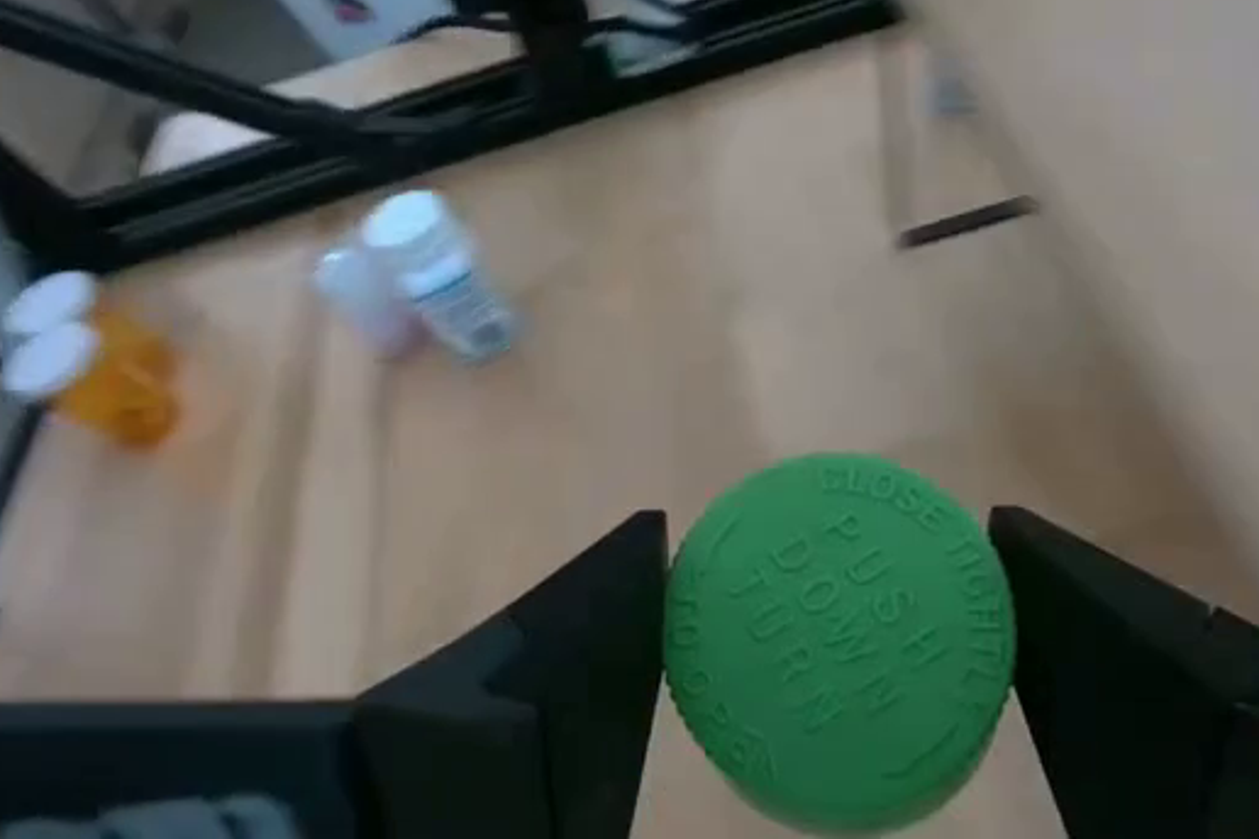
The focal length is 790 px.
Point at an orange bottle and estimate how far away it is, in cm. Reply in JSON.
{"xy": [69, 371], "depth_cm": 39.6}
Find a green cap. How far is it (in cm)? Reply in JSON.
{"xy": [838, 623], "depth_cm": 9.6}
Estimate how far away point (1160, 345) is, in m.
0.183
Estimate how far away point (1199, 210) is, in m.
0.201
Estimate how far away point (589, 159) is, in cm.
50.7
